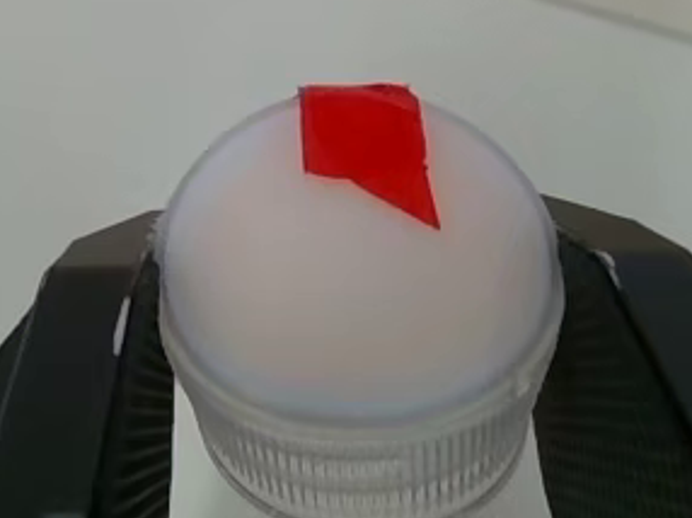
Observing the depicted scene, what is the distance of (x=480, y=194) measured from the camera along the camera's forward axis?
0.268 ft

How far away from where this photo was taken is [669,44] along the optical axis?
0.26 metres

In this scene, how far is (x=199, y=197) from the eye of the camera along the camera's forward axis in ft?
0.27

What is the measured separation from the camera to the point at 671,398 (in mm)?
65

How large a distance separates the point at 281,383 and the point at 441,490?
0.02 metres

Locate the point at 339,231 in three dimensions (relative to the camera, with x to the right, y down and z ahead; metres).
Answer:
(-0.001, -0.002, 0.079)

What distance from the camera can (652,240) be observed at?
7.8cm

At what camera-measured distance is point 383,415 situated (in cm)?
7.3

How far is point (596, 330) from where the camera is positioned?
2.94 inches

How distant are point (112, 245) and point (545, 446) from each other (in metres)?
0.04

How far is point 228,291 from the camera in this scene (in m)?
0.08

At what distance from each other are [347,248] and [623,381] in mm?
23

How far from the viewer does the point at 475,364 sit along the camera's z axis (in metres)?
0.07

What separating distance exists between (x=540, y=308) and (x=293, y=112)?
1.07 inches

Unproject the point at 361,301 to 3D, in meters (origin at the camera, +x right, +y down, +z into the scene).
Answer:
(0.001, 0.003, 0.076)

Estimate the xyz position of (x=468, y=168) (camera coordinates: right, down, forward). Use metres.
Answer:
(0.010, -0.008, 0.083)

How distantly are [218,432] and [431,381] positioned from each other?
0.02 meters
